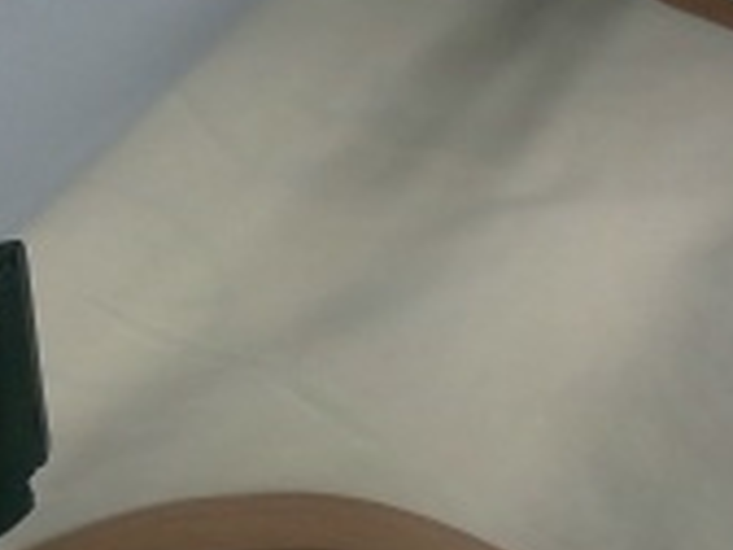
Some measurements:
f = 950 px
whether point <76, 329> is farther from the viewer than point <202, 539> yes
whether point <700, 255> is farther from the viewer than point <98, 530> yes
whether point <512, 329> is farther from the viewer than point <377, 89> no
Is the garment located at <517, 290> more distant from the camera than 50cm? no
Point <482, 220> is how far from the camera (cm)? 24.4cm
